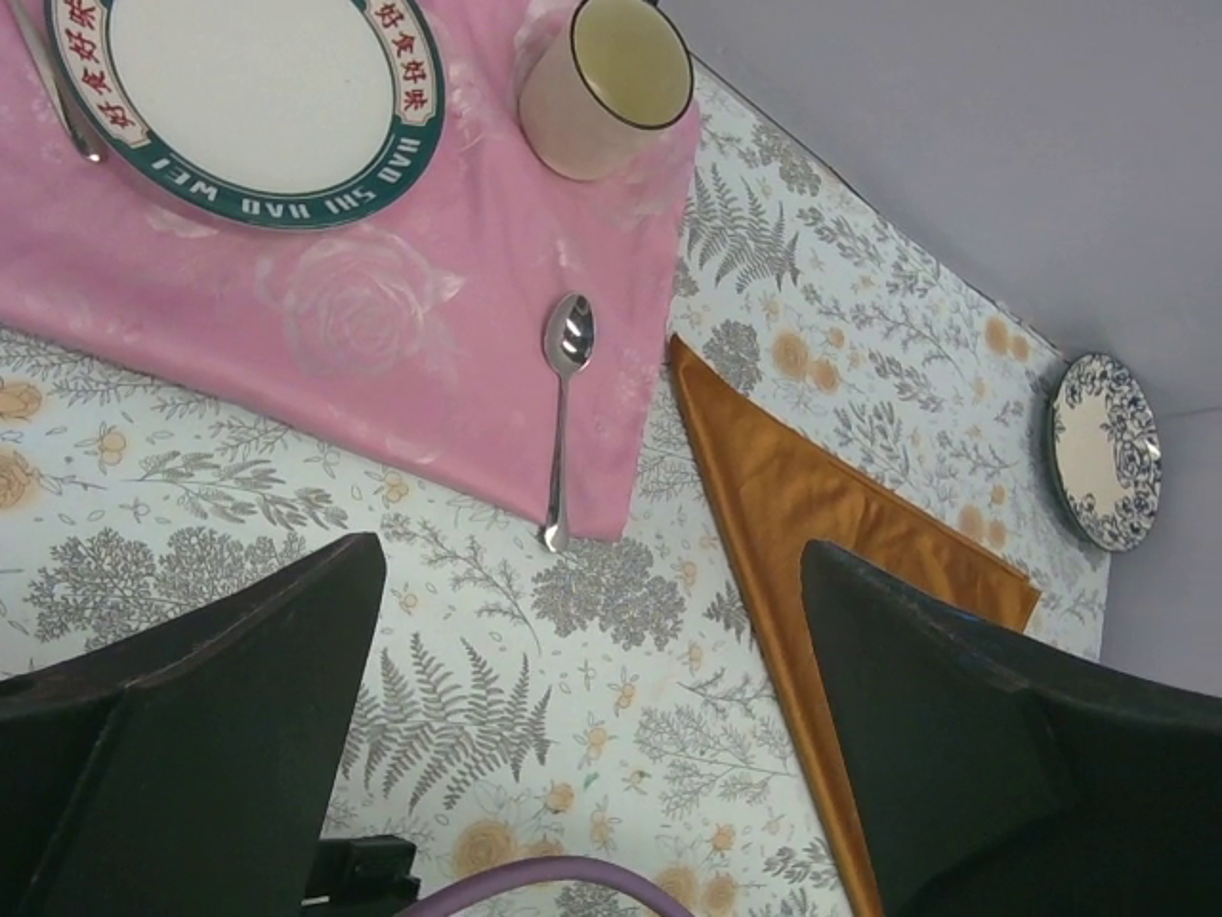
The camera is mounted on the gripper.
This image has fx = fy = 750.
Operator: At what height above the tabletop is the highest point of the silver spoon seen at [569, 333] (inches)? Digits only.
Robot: 0.8
